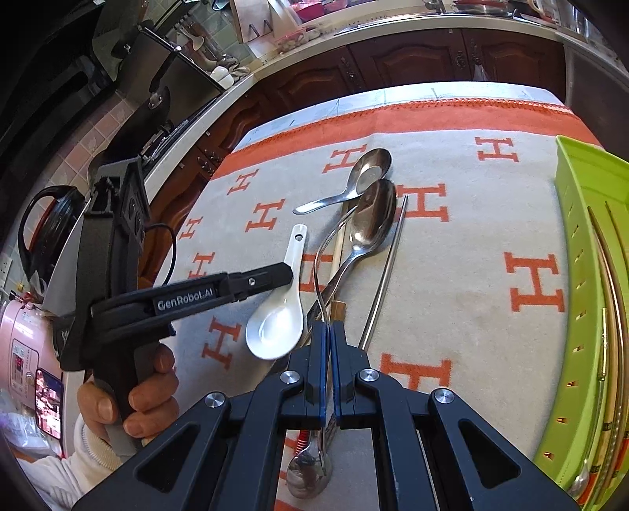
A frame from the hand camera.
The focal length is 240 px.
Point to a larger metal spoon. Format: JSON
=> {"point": [374, 219]}
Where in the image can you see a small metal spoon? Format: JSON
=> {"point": [374, 165]}
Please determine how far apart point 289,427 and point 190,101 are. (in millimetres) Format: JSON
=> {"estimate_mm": 1079}
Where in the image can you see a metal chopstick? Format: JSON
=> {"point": [387, 267]}
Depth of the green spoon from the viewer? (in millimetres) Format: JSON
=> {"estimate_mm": null}
